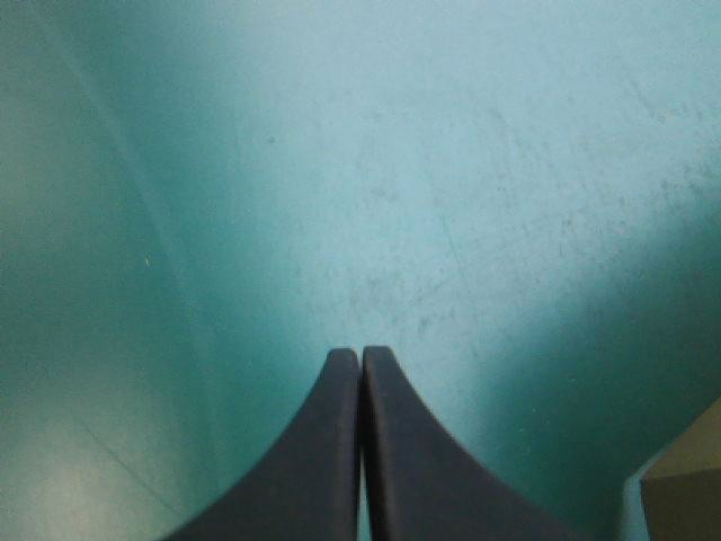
How far off is the spot at x=644, y=434 from whoever took this picture? Round it. 32 centimeters.
I need the actual distance from the spot at x=644, y=434 to the spot at x=594, y=259, not the on-screen one. Round it. Just about 10 centimeters.
What distance separates the spot at x=310, y=209 from the camera? Round it. Somewhere near 33 centimeters.
Is it more than 20 centimeters from the camera to the spot at x=687, y=141? Return a boolean. true
How far is the spot at x=310, y=209 located from the spot at x=141, y=103? Round it. It's about 12 centimeters.
I'd like to know how much farther the spot at x=141, y=103 is than the spot at x=172, y=502 from where the camera is. Round it. About 5 centimeters.
Estimate the distance between the camera and the spot at x=36, y=427. Round it. The camera is 29 centimeters from the spot at x=36, y=427.
